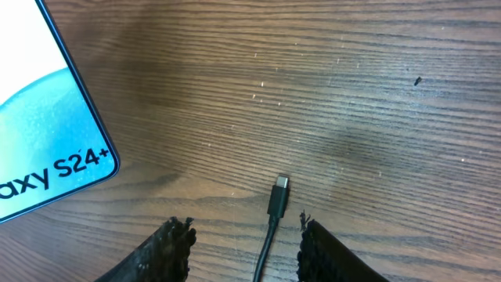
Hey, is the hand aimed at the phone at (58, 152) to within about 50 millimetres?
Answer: nope
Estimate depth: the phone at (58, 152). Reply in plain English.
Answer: That's 120 millimetres.
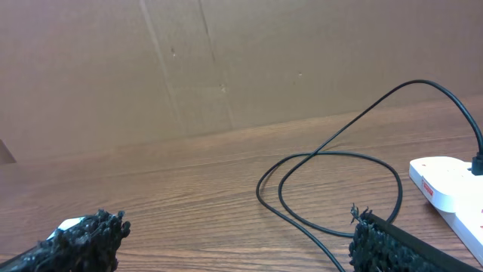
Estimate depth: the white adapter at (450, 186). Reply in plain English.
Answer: That's 263 millimetres.
